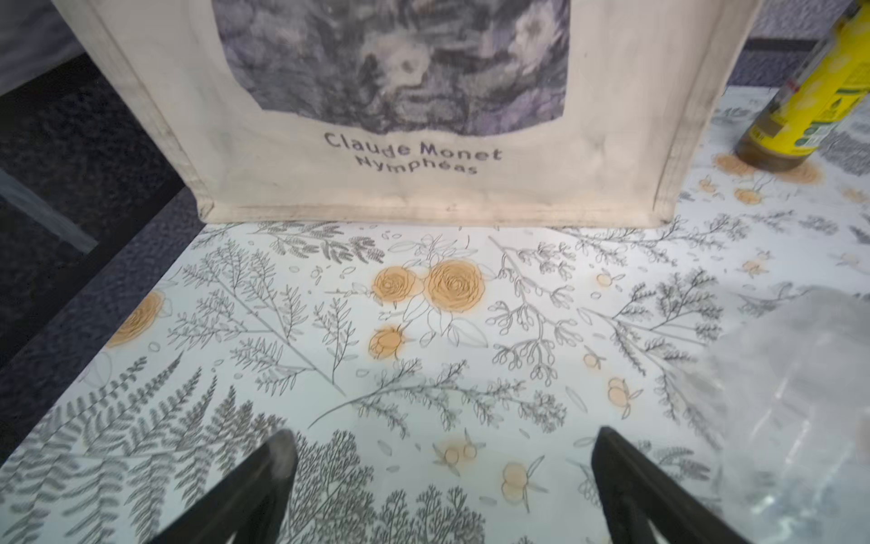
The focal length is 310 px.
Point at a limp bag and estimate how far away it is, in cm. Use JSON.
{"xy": [777, 382], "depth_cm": 15.9}
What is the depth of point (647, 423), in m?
0.152
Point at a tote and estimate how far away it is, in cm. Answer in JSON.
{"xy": [463, 112], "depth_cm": 14.4}
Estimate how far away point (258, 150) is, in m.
0.193
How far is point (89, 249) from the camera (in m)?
0.213
